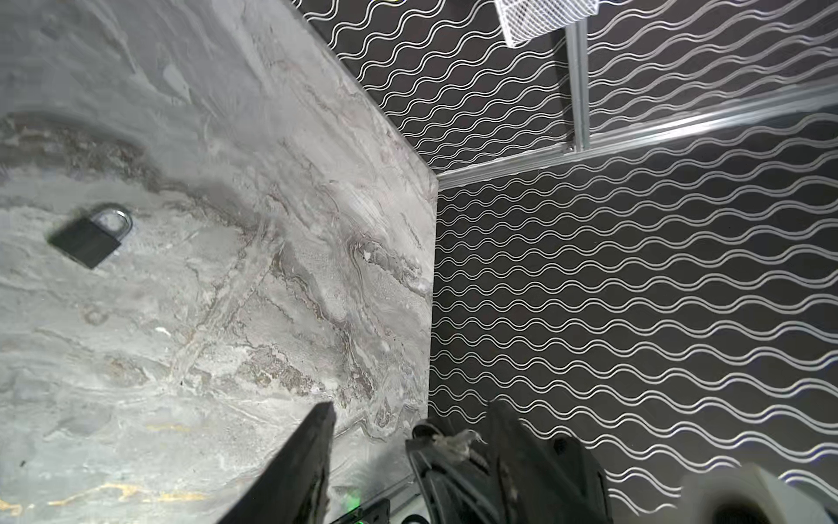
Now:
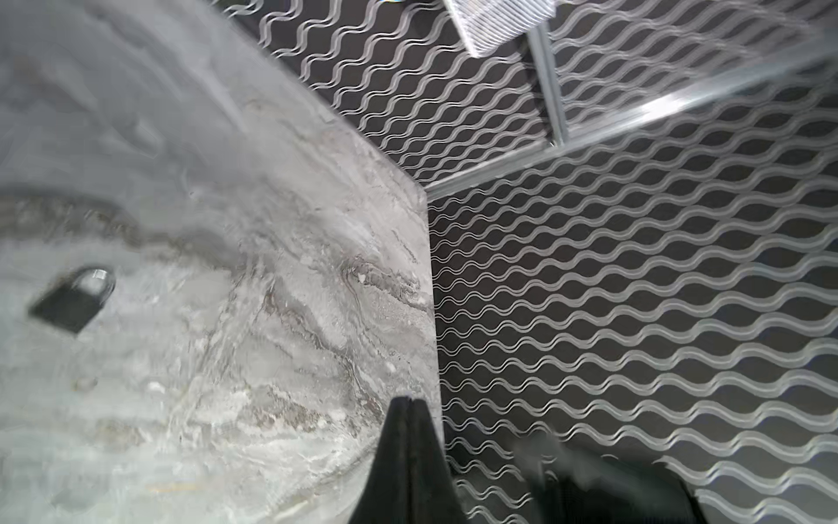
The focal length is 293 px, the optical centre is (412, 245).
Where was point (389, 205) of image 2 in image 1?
[402, 188]
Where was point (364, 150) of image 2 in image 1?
[383, 129]
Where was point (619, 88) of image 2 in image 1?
[647, 101]
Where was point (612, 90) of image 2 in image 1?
[640, 101]
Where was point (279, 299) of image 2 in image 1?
[286, 264]
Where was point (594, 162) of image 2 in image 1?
[611, 173]
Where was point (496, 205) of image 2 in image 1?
[507, 202]
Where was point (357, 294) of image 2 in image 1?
[361, 271]
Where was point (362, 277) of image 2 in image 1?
[367, 254]
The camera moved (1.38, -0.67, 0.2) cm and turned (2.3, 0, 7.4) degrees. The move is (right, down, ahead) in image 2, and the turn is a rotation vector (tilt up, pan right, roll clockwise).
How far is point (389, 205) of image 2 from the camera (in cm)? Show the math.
In image 1: (402, 188)
Lens distortion: small
Corrected for the turn = (402, 188) rotated by (-2.3, 0, -7.4) degrees = (396, 202)
Shift in x = 396 - 389 = 7 px, too small to triangulate
Depth by eye ≈ 71.5 cm
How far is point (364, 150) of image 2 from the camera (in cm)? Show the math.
In image 1: (383, 129)
Lens distortion: small
Corrected for the turn = (383, 129) rotated by (-2.3, 0, -7.4) degrees = (370, 147)
Shift in x = 370 - 364 = 6 px, too small to triangulate
Depth by eye ≈ 67.1 cm
